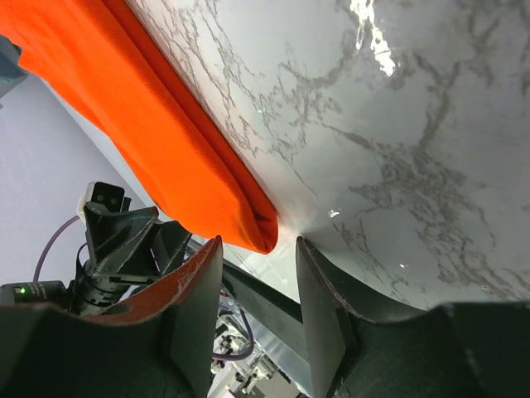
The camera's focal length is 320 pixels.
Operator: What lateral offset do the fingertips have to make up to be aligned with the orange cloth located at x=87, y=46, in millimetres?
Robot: left 78
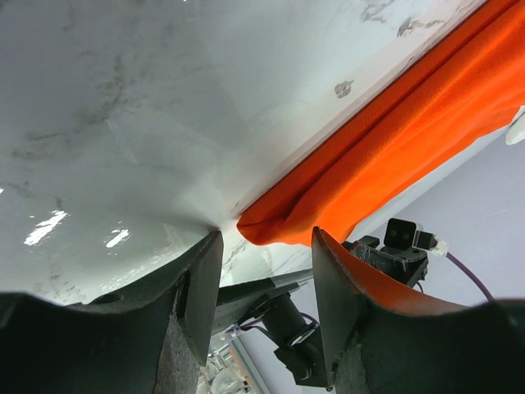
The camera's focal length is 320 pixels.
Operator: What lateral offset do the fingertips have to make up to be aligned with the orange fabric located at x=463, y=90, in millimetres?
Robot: right 84
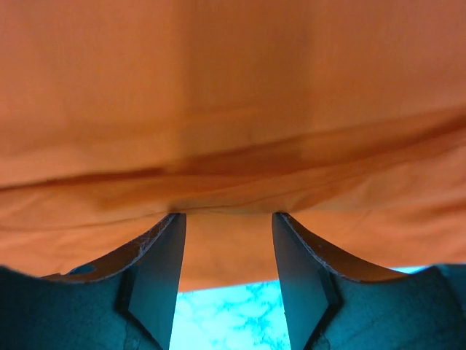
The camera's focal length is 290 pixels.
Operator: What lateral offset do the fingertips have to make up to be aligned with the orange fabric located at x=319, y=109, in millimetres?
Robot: right 42
